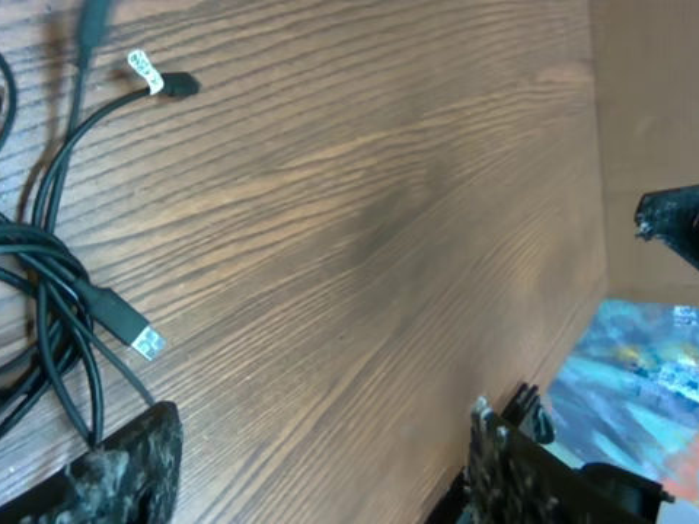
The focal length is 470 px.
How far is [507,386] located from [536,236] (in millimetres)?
201

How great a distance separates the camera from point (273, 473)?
315mm

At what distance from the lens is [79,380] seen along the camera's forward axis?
0.730 feet

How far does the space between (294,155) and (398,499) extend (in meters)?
0.32

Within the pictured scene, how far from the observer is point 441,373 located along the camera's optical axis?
1.554ft

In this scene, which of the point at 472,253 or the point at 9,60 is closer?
the point at 9,60

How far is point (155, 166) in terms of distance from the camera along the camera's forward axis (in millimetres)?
246

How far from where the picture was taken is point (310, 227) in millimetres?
332

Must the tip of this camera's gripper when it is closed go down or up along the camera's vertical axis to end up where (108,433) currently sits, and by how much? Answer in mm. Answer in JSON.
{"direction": "down", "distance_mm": 53}

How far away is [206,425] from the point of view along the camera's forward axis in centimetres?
27.6

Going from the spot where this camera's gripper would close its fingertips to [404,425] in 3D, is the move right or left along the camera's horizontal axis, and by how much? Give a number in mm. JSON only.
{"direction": "right", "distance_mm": 53}

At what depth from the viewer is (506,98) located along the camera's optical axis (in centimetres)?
55.3

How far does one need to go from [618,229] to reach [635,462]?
0.55m

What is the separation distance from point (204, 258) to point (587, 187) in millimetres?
718

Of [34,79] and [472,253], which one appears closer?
[34,79]

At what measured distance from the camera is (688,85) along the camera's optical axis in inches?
28.47

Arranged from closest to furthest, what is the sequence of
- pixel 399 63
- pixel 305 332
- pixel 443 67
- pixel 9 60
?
pixel 9 60, pixel 305 332, pixel 399 63, pixel 443 67

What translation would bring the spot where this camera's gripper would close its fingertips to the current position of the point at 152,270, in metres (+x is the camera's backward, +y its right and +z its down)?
(-0.152, -0.100, -0.030)

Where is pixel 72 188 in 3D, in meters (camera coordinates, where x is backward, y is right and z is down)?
(-0.217, -0.131, -0.035)

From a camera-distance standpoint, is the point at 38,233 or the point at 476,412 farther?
the point at 476,412

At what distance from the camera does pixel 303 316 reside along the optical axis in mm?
331

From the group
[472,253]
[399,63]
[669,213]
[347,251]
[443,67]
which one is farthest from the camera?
[472,253]

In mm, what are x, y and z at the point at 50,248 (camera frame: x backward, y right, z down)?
(-197, -128, -6)

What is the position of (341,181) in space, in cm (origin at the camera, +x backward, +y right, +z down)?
(-35.3, -0.6, -6.0)

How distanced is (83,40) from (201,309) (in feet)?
0.48

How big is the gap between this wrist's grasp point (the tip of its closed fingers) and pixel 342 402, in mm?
280

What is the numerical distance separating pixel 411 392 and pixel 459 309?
10.8 centimetres
